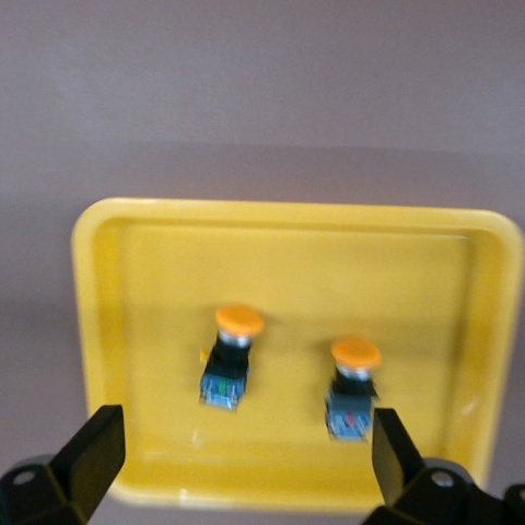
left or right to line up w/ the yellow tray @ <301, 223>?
right
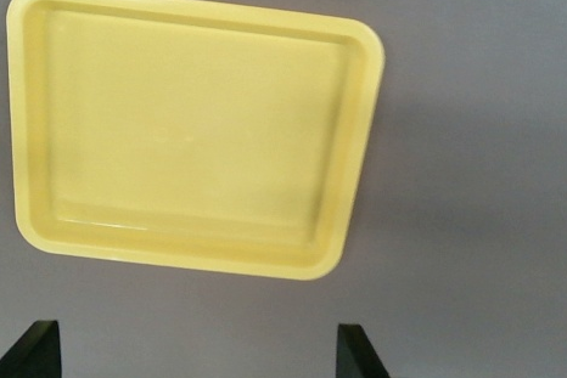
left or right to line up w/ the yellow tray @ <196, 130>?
left
